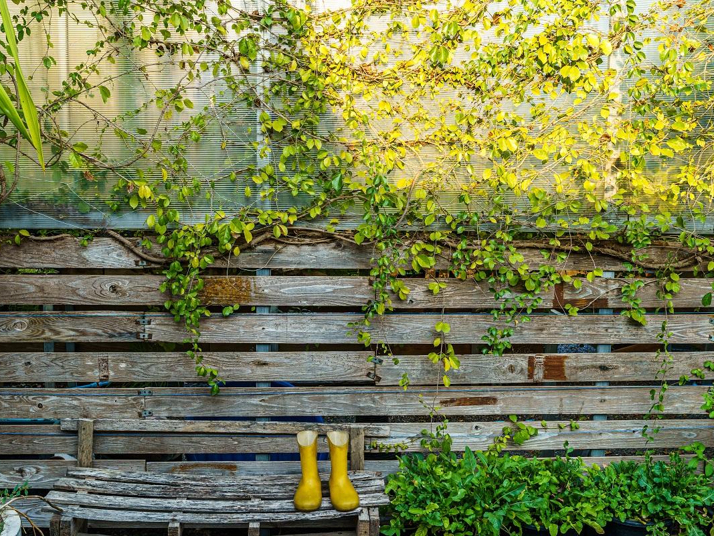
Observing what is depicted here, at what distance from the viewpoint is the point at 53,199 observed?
262cm

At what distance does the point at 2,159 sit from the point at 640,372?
10.6 feet

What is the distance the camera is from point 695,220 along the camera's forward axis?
279 cm

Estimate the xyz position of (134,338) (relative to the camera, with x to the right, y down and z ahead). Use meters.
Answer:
(-1.05, 0.33, 2.65)

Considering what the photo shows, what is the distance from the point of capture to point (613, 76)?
8.70 ft

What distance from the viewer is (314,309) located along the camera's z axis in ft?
9.35

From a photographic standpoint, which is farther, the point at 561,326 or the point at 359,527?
the point at 561,326

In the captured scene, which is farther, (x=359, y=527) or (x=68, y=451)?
(x=68, y=451)

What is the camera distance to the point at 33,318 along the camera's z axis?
2.61m

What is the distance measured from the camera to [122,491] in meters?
2.34

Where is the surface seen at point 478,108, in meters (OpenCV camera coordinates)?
(0.57, -0.75, 2.66)

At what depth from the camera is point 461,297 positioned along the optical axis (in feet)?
8.98

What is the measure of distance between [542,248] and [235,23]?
1775mm

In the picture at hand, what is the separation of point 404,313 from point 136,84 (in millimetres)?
1646

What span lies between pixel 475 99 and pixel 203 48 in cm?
127

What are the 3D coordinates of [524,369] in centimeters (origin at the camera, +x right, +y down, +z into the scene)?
(82, 50, 279)

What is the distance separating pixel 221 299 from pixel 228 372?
35 centimetres

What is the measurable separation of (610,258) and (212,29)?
217cm

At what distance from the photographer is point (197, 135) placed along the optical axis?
8.47ft

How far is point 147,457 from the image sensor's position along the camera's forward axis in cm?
284
